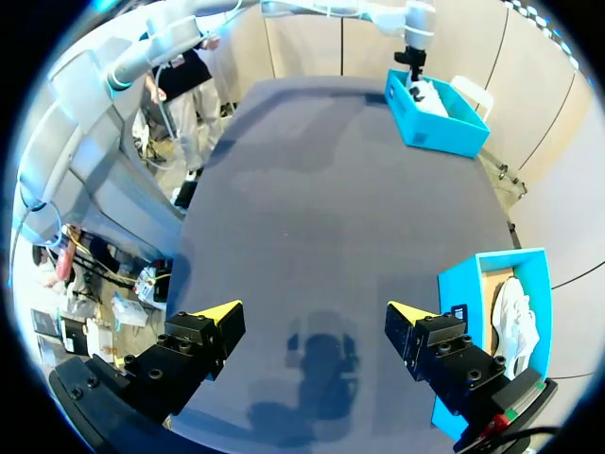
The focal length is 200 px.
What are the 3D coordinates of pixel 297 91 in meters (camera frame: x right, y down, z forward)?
(-0.083, -0.631, 0.725)

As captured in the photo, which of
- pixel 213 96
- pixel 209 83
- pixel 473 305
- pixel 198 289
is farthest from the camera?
pixel 213 96

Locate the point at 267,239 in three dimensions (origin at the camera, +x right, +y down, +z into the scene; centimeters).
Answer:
(-10.7, 1.6, 43.6)

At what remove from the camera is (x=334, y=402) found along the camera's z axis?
0.284 m

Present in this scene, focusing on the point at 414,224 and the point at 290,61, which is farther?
the point at 290,61

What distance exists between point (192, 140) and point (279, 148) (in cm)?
117.5

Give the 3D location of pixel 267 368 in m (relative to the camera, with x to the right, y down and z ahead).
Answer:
(-0.095, 0.269, 0.320)

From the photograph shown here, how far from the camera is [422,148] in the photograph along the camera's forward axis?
0.540 meters

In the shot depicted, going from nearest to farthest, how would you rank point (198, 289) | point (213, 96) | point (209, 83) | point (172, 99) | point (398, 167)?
point (198, 289) → point (398, 167) → point (172, 99) → point (209, 83) → point (213, 96)

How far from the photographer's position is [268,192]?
48.9cm

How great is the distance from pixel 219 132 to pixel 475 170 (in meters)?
1.770

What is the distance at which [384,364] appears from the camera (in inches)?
12.30

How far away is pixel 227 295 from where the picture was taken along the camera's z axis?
38.6 centimetres

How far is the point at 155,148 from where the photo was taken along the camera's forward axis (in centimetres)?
194.9

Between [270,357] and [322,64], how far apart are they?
204.6cm

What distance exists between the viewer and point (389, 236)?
0.423 meters

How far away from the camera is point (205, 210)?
0.480m

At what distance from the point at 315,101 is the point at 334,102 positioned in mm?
76

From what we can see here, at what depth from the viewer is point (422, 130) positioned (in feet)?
1.571

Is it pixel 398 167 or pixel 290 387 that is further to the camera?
pixel 398 167

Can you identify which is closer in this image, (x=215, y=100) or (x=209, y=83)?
(x=209, y=83)

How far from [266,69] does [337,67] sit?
2.662 feet

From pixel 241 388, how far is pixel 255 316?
0.171 m
